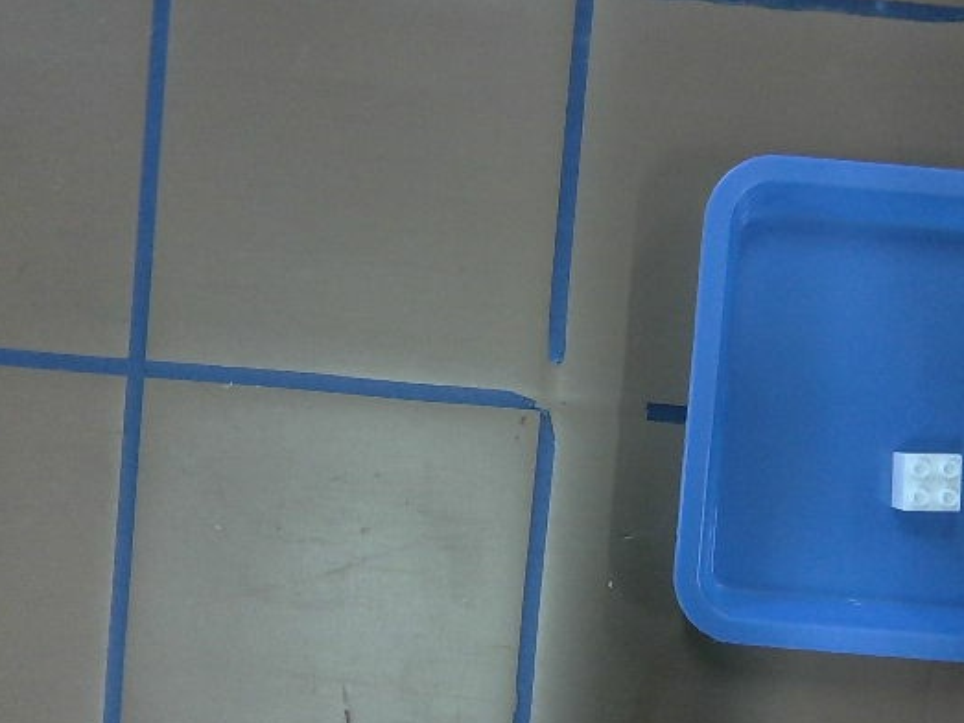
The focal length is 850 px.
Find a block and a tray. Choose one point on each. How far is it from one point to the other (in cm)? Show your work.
Block: at (926, 480), depth ≈ 47.6 cm
Tray: at (894, 308), depth ≈ 49.1 cm
Offset across the image ≈ 9.9 cm
Depth offset = 49.1 - 47.6 = 1.5 cm
Total distance = √(offset across the image² + depth offset²) = √(9.9² + 1.5²) = 10.0 cm
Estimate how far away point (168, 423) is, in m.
0.50
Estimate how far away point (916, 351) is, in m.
0.49
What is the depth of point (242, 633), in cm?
50.6
